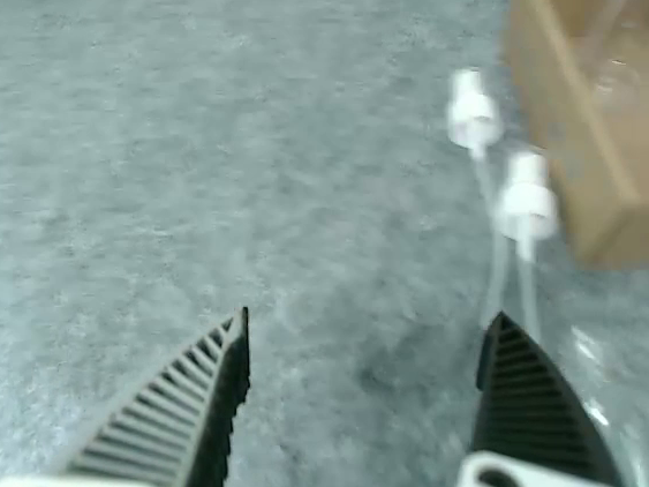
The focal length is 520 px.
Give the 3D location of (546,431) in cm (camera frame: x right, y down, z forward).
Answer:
(3.7, 3.1, 8.8)

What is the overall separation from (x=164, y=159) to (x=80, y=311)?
3.67 inches

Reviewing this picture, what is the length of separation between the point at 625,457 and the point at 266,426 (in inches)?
5.45

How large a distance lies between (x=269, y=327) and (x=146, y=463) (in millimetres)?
156

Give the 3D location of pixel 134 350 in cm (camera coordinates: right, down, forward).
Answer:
(-8.8, 4.9, 23.9)

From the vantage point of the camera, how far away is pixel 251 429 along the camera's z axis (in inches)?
8.54

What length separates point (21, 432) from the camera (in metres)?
0.225

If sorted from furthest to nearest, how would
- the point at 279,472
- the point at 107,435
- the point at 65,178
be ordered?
the point at 65,178
the point at 279,472
the point at 107,435

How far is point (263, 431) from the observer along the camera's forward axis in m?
0.219

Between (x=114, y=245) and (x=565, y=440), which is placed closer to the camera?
(x=565, y=440)

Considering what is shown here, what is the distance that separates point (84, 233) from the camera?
0.887 ft

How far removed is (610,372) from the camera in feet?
0.701

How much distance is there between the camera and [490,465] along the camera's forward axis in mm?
76

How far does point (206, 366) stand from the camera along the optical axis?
4.06 inches

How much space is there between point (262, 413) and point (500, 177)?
0.539ft

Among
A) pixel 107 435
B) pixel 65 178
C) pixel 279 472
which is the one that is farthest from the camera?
pixel 65 178

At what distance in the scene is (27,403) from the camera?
232mm

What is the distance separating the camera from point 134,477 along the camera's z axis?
3.06 inches

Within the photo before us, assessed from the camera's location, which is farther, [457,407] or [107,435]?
[457,407]

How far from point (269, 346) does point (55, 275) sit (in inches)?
4.61

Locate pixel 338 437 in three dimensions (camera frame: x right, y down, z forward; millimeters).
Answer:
(6, 79, 212)

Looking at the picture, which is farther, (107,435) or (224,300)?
(224,300)
